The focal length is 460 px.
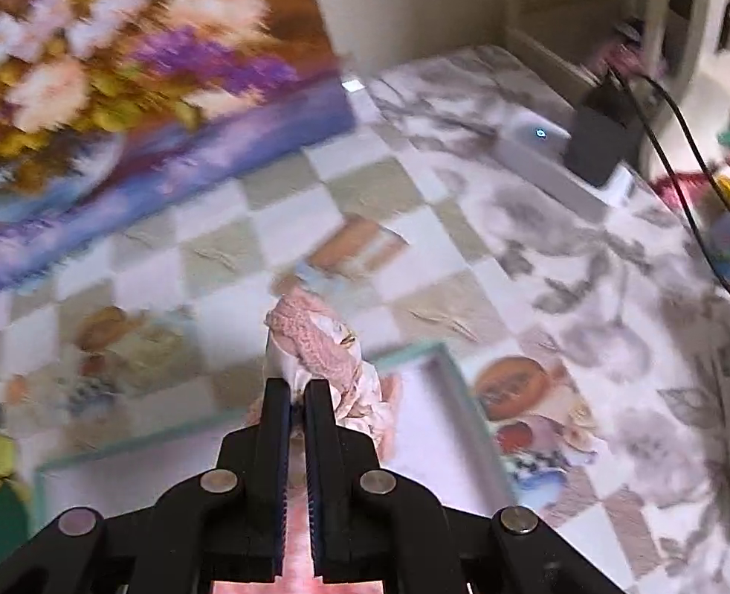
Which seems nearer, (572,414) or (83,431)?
(572,414)

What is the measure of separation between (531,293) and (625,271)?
83 millimetres

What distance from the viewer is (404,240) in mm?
343

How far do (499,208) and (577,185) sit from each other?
0.067 meters

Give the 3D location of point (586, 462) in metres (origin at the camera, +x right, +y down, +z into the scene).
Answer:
(0.141, 0.102, 0.248)

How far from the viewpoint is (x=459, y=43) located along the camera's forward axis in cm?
48.0

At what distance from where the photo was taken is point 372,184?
0.372 metres

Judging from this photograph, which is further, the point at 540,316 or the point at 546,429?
the point at 540,316

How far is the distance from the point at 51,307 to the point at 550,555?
0.430 meters

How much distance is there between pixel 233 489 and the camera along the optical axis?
0.073 meters

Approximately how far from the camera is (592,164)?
0.304 meters

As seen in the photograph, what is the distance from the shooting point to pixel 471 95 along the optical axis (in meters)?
0.423

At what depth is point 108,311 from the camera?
0.339 meters

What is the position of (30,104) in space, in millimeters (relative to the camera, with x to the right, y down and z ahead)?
(-277, -162, 283)

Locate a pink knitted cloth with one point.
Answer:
(320,342)

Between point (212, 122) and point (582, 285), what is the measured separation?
32.7 cm

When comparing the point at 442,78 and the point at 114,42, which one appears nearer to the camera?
the point at 114,42

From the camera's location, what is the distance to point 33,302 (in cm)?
35.5
